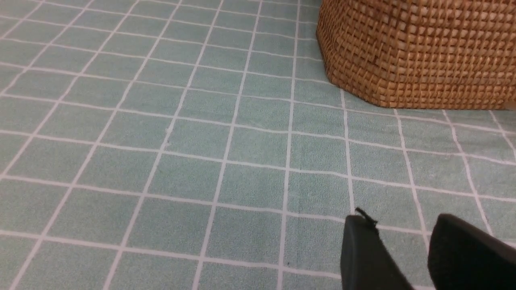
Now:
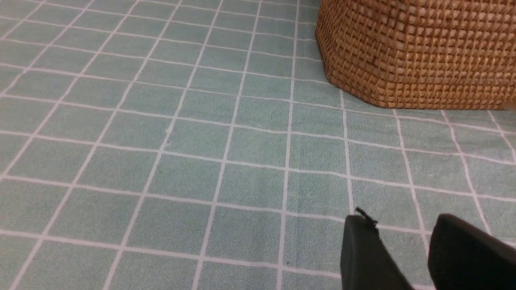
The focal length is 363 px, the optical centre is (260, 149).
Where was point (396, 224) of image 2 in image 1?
[397, 225]
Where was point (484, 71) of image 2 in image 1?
[485, 71]
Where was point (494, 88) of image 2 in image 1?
[496, 88]
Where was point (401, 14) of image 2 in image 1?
[403, 14]
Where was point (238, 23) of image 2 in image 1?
[239, 22]
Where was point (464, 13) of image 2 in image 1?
[466, 13]
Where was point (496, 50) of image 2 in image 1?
[498, 50]
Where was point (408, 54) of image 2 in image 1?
[409, 54]
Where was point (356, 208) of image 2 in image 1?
[356, 209]
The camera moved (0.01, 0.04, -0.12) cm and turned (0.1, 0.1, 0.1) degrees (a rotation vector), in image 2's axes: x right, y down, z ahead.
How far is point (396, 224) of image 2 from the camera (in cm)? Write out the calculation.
Match in image 1: (397, 225)
Lens distortion: small
Corrected for the turn = (397, 225) rotated by (-0.1, -0.1, -0.1) degrees = (396, 225)
Disparity in y = 225 - 224 = 1 px, too small to triangulate
Depth ~ 24.9 cm
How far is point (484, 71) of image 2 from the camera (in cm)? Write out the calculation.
Match in image 1: (485, 71)
Lens distortion: small
Corrected for the turn = (485, 71) rotated by (-0.1, -0.1, -0.1) degrees = (484, 71)
Disparity in x = 484 - 484 = 0 px, too small to triangulate
Depth ~ 31.8 cm
